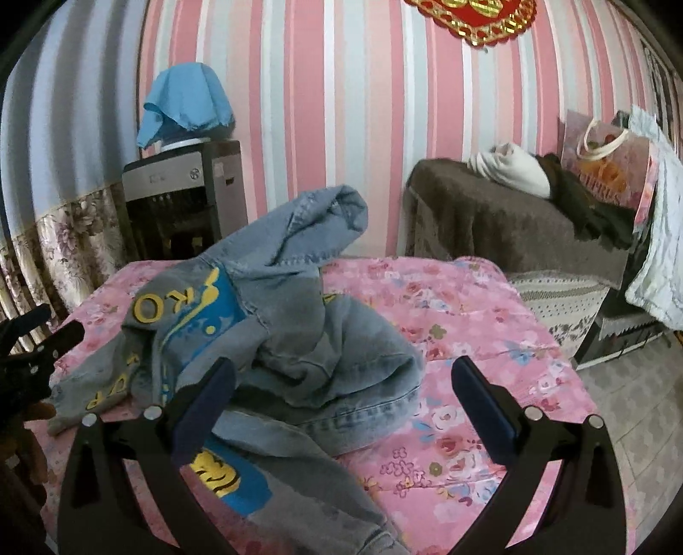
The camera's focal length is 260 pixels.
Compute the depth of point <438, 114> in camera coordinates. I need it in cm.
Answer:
79 cm
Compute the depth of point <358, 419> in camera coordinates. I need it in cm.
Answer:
23 cm
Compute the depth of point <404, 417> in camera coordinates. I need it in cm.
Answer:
24 cm
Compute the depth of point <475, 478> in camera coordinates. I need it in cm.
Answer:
17 cm
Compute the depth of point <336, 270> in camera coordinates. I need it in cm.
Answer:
55 cm
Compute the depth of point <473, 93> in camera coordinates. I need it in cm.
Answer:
73 cm
